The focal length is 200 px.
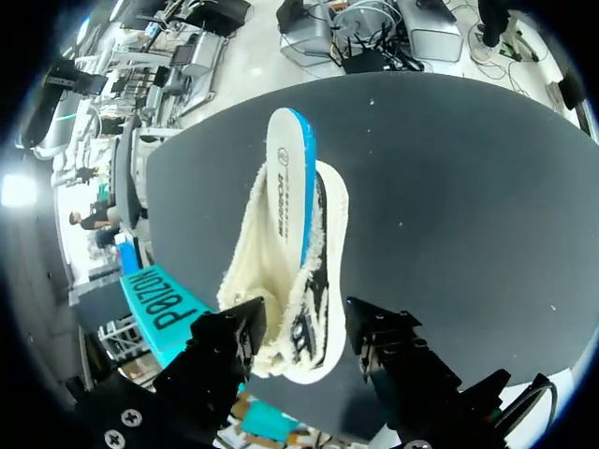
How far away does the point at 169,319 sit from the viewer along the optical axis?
0.301 meters

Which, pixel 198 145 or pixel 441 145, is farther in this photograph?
pixel 198 145

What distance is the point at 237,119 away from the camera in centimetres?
22.6

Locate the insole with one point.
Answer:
[291,179]

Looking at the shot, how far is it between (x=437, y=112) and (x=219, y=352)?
8.38 inches

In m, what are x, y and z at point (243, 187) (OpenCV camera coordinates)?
(-0.078, -0.055, 0.238)

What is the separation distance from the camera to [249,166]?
22.7 cm

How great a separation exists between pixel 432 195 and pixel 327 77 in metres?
0.923

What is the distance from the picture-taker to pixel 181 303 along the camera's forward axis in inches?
14.15

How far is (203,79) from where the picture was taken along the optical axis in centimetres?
121.5

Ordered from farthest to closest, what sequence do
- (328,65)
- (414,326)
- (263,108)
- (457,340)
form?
(328,65) > (263,108) > (457,340) > (414,326)

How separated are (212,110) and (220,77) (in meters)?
0.338

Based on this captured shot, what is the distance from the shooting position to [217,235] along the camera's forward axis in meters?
0.287

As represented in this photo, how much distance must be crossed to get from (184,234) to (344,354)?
1.192 ft

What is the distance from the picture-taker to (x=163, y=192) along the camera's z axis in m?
0.395

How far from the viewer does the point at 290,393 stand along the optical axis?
299 mm

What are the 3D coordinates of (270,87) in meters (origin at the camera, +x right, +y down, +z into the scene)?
(-0.223, -0.898, 0.986)

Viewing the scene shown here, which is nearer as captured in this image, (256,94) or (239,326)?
(239,326)
